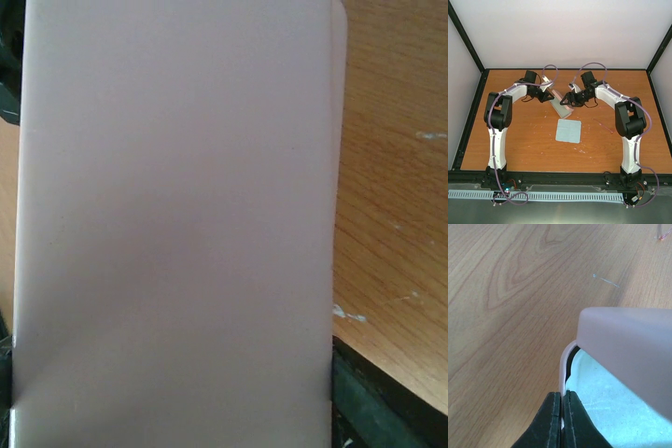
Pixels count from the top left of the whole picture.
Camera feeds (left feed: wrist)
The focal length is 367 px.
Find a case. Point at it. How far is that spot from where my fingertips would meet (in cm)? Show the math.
Where the fingertips would meet: at (177, 346), depth ≈ 9.6 cm
Case: at (181, 205), depth ≈ 6.7 cm
Forward = object depth − fingertip depth = 6.7 − 9.6 = -2.9 cm
Right of the fingertips ≈ 0.0 cm
Down from the fingertips ≈ -3.6 cm
Total distance = √(forward² + right² + down²) = √((-2.9)² + 0.0² + (-3.6)²) = 4.6 cm
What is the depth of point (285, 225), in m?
0.066
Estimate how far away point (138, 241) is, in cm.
6.8
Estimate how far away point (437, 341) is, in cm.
13.4
